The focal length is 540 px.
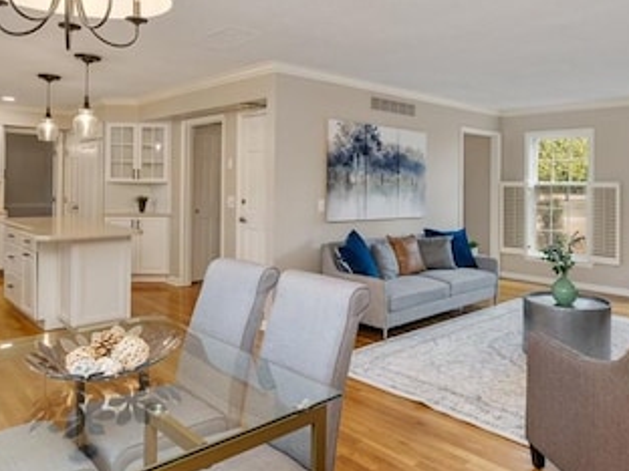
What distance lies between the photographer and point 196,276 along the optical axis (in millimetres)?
7303

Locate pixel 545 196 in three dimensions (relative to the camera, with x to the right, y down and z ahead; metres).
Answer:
(3.11, -0.54, 6.91)

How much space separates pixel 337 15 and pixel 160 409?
259 centimetres

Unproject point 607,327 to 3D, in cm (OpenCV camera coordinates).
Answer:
(212, 65, 376)

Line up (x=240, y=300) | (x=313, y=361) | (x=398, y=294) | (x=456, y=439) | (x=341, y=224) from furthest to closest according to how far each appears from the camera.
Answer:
1. (x=341, y=224)
2. (x=398, y=294)
3. (x=456, y=439)
4. (x=240, y=300)
5. (x=313, y=361)

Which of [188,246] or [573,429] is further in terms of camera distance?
[188,246]

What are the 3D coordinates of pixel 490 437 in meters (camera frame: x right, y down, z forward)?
(0.96, 1.06, 2.92)

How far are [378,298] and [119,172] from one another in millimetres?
4251

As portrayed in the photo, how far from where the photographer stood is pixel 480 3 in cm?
305

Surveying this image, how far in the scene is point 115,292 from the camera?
5.25 meters

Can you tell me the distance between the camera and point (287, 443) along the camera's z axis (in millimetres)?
1881

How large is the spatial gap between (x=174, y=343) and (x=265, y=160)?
3086 mm

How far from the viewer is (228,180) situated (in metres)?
6.57

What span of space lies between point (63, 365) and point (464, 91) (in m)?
5.11

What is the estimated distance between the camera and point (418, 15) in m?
3.31

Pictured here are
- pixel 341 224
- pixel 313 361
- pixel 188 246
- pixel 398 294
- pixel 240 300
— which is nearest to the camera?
pixel 313 361

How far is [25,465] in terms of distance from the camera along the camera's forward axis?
1.60 meters

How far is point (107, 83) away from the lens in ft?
19.9

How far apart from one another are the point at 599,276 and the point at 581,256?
12.7 inches

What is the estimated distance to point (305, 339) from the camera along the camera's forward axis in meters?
1.99

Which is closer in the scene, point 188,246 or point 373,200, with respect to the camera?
point 373,200

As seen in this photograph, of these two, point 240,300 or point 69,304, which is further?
point 69,304

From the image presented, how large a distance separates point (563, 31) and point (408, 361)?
8.73 feet
